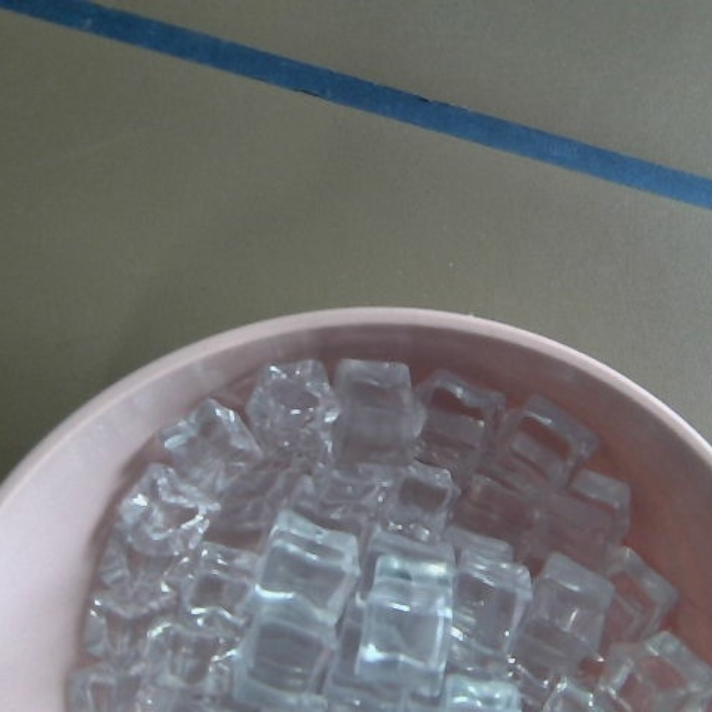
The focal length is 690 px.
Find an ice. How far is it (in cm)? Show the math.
Pixel: (405, 629)
Edges: (398, 684), (417, 561)
Apparent span = sqrt((417 - 398)**2 + (684 - 561)**2) = 124 px
Actual span ~ 3.3 cm
Distance = focal length * actual span / apparent span = 690 * 3.3 / 124 = 18.4 cm
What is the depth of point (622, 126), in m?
0.241
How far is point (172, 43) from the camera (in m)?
0.234
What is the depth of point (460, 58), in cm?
23.8
